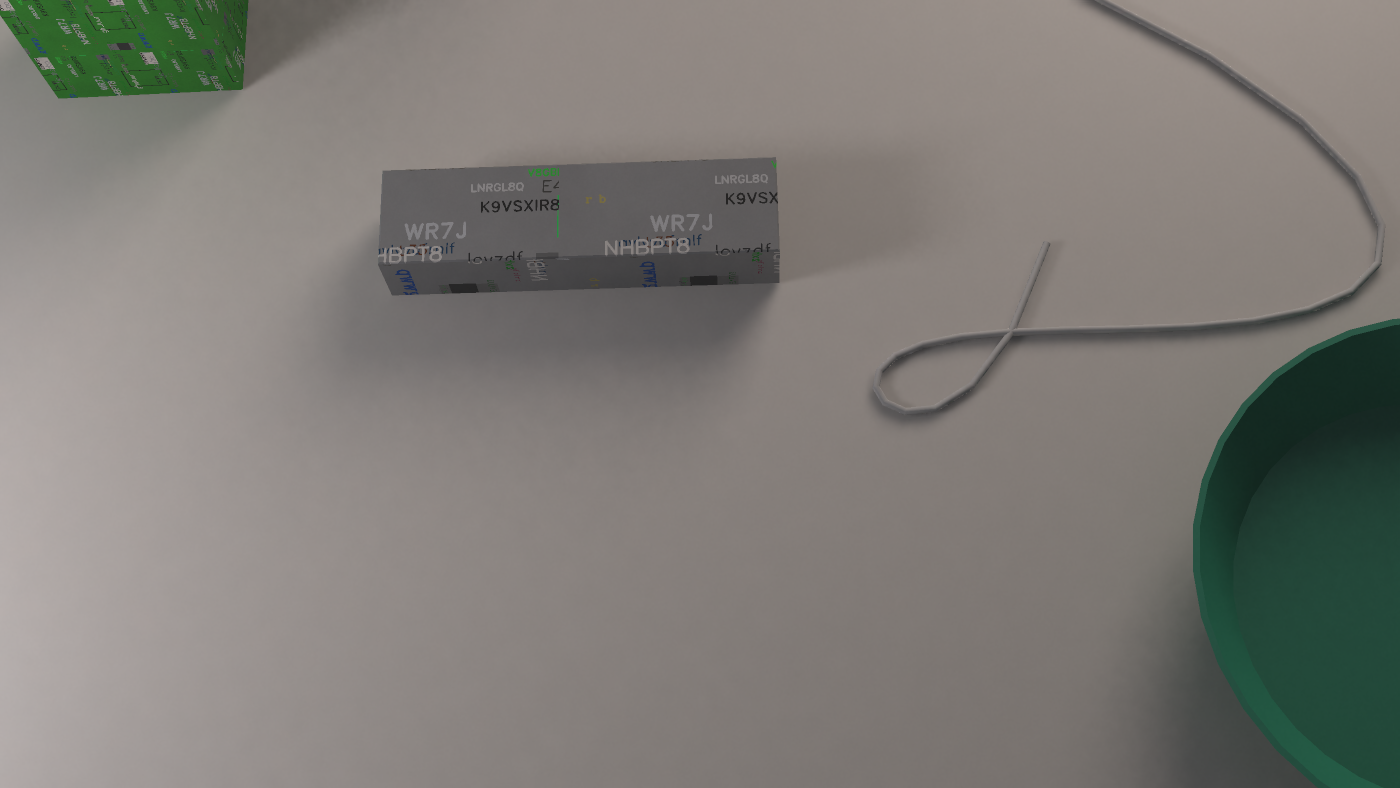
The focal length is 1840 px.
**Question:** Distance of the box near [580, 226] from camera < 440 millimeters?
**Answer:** Nope.

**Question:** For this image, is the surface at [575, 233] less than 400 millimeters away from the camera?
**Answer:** Nope.

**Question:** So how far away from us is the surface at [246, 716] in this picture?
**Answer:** 828 millimeters.

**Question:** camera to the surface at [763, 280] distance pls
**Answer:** 893 millimeters.

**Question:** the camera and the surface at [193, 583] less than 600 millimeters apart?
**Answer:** Nope.

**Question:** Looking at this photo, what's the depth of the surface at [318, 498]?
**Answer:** 864 millimeters.

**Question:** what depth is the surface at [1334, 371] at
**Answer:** 837 millimeters.

